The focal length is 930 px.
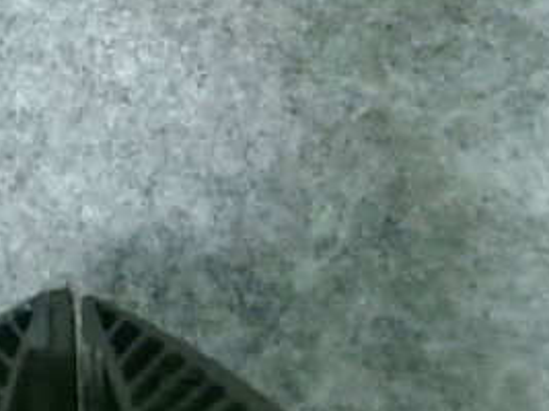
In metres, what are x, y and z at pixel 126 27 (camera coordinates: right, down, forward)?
(-0.024, -0.029, 0.149)

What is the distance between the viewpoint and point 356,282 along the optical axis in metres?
0.156

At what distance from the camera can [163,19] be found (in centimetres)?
15.0

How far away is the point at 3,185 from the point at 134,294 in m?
0.027

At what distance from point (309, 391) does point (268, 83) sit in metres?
0.050

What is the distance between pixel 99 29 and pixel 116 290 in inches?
1.66

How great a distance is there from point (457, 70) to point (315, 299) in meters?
0.044

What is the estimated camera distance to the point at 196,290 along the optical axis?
151 millimetres

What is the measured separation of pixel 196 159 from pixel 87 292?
0.028 metres

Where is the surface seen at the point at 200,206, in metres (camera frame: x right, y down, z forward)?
(-0.012, 0.000, 0.151)

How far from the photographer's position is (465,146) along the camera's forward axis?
16.1 cm

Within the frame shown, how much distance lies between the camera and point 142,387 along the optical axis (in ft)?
0.357

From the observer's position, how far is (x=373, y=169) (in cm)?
15.7

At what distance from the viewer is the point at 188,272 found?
150 mm

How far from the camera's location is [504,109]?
0.163 meters

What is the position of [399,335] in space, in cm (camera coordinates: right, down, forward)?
(2.0, 2.1, 15.8)

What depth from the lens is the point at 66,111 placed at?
14.6 cm

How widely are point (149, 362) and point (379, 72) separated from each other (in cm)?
6.9
